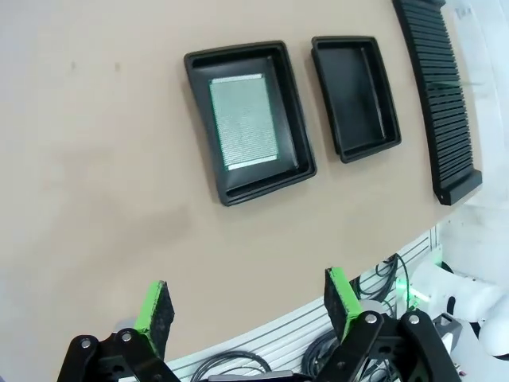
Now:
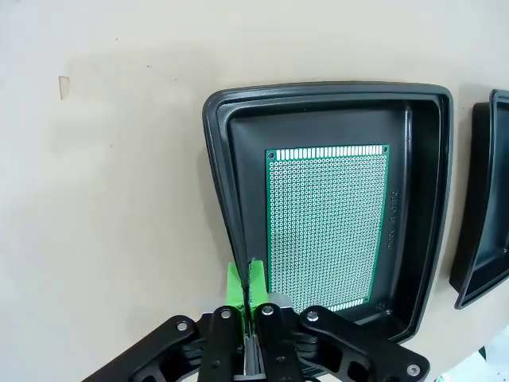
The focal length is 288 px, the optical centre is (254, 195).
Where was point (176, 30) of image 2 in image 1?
[165, 45]
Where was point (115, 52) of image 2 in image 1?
[142, 54]
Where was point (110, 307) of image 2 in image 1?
[142, 169]
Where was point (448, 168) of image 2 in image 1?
[289, 75]
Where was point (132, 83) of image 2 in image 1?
[150, 65]
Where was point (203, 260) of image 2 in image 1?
[186, 135]
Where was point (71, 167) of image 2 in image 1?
[126, 100]
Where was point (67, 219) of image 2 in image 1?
[123, 123]
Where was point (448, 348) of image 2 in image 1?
[375, 220]
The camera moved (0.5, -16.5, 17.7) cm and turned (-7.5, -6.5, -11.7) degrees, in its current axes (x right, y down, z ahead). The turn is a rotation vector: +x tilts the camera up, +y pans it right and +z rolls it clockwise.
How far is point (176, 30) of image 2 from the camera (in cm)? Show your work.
Match in image 1: (165, 45)
Lens distortion: too large to triangulate
Estimated depth ~ 12.0 cm
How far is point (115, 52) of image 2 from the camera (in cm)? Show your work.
Match in image 1: (142, 54)
Lens distortion: too large to triangulate
Estimated depth ~ 11.6 cm
